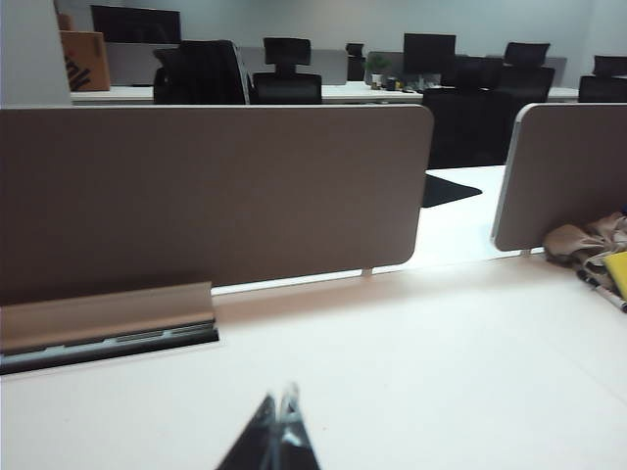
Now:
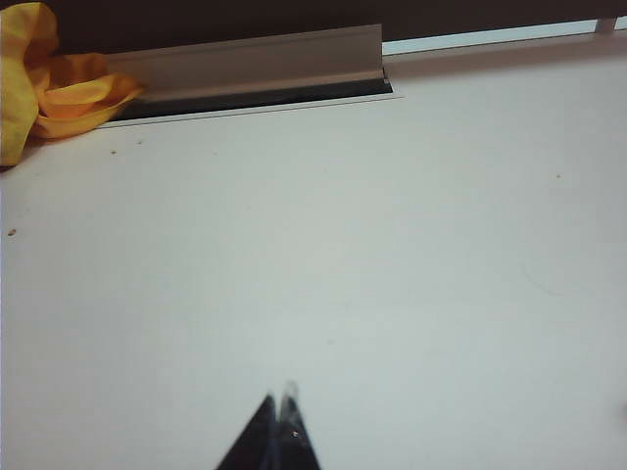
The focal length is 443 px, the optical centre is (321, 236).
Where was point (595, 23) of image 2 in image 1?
[360, 270]
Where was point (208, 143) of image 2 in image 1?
[59, 406]
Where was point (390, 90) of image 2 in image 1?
[216, 338]
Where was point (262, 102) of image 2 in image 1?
[109, 351]
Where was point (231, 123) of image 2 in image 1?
[80, 380]
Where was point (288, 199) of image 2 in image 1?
[131, 469]
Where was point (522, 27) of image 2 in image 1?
[313, 274]
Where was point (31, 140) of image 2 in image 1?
out of view
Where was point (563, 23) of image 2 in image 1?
[340, 271]
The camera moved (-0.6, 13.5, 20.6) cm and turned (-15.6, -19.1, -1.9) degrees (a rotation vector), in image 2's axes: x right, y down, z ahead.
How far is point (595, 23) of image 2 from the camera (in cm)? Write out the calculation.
Same point in image 1: (360, 270)
Lens distortion: small
Without the rotation = (360, 270) rotated by (15.6, 19.1, 1.9) degrees = (523, 149)
Shift in y = 149 - 23 = 126 px
Pixels from centre = 149 - 236 = -87 px
Depth = (focal length * move down - pixels from centre * move ahead) / shift = (443 * 13.5 - (-87) * 20.6) / 126 = (5980.5 - (-1792.2)) / 126 = 7772.7 / 126 = 61.7 cm
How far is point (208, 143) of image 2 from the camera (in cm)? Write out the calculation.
Same point in image 1: (59, 406)
Lens distortion: small
Without the rotation = (59, 406) rotated by (15.6, 19.1, 1.9) degrees = (237, 260)
Shift in y = 260 - 143 = 117 px
Pixels from centre = 260 - 236 = 24 px
Depth = (focal length * move down - pixels from centre * move ahead) / shift = (443 * 13.5 - 24 * 20.6) / 117 = (5980.5 - 494.4) / 117 = 5486.1 / 117 = 46.9 cm
